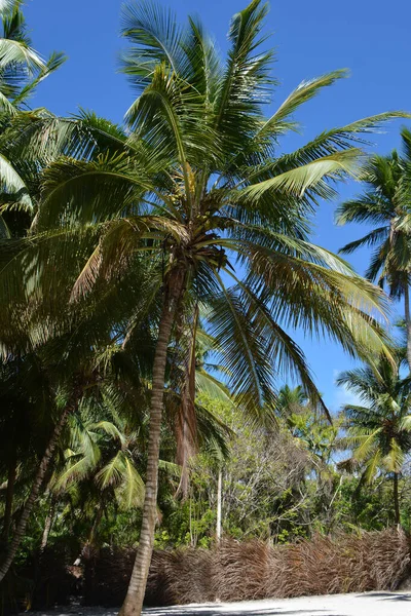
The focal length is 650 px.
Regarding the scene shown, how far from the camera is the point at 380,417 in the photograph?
27094 millimetres

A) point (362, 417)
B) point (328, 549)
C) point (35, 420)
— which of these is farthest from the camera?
point (362, 417)

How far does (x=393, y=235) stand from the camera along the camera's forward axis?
23.9 metres

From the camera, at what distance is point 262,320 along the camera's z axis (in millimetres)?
10398

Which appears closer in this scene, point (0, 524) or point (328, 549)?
point (328, 549)

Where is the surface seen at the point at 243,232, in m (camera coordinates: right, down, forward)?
(0.57, -1.15, 9.90)

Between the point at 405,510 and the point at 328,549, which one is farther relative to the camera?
the point at 405,510

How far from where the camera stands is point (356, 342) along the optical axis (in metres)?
9.19

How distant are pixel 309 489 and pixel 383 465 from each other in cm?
478

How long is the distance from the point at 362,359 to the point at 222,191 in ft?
10.7

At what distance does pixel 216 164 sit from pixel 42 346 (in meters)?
4.95

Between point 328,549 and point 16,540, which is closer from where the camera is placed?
point 16,540

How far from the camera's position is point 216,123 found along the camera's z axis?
9.76 meters

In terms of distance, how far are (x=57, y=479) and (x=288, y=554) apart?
24.4 ft

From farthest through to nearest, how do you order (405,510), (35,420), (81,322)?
(405,510) → (35,420) → (81,322)

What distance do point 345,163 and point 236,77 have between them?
2.54m

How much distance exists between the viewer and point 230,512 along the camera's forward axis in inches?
1070

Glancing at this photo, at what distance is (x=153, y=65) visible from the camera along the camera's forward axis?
994 centimetres

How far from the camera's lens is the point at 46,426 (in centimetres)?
1389

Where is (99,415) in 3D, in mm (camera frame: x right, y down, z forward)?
(-3261, 3292, 19953)

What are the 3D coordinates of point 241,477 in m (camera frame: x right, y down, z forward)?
(1.50, 6.98, 26.72)

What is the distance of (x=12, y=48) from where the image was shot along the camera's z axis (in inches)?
427

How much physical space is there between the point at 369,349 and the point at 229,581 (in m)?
10.9
